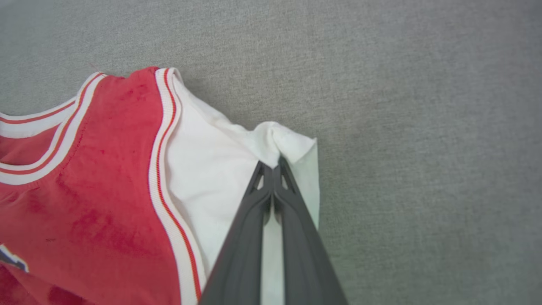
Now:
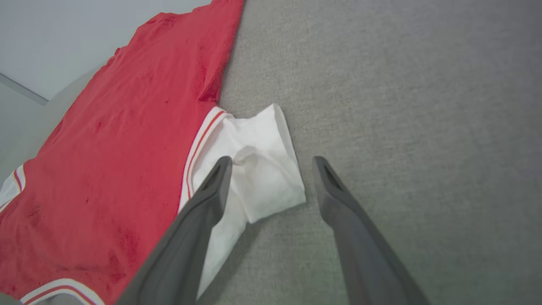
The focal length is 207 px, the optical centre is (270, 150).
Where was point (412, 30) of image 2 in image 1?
[354, 192]
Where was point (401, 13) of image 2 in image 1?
[348, 157]
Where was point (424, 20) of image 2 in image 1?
[369, 179]
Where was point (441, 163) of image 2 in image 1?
out of view
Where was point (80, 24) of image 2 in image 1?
out of view
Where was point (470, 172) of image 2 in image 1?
out of view
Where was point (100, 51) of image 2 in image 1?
out of view
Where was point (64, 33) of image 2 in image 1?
out of view
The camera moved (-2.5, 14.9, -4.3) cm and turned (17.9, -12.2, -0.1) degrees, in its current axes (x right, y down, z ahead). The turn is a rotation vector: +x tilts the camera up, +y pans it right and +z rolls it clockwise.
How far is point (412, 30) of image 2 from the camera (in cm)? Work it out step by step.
Same point in image 1: (354, 192)
Lens distortion: small
Without the rotation = (354, 192) rotated by (-17.9, 12.2, 0.1) degrees = (428, 278)
Parallax in y = 278 - 30 = 248 px
Pixels from centre = 278 - 150 = 128 px
Depth = (focal length * move down - pixels from centre * move ahead) / parallax = (207 * 14.9 - 128 * (-4.3)) / 248 = (3084.3 - (-550.4)) / 248 = 3634.7 / 248 = 14.7 cm
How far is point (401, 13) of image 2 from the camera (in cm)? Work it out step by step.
Same point in image 1: (348, 157)
Lens distortion: small
Without the rotation = (348, 157) rotated by (-17.9, 12.2, 0.1) degrees = (412, 230)
Parallax in y = 230 - 13 = 217 px
Pixels from centre = 230 - 150 = 80 px
Depth = (focal length * move down - pixels from centre * move ahead) / parallax = (207 * 14.9 - 80 * (-4.3)) / 217 = (3084.3 - (-344)) / 217 = 3428.3 / 217 = 15.8 cm
